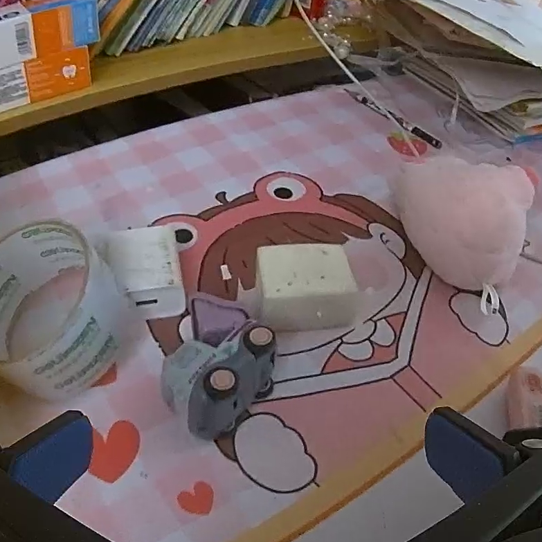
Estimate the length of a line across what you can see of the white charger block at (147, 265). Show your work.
True size ~ 5.6 cm
Opposite edges: (143, 227), (153, 319)
Size in pixels = sqrt((153 - 143)**2 + (319 - 227)**2) = 93 px
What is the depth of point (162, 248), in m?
0.294
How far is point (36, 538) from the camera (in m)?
0.063
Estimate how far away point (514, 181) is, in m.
0.280
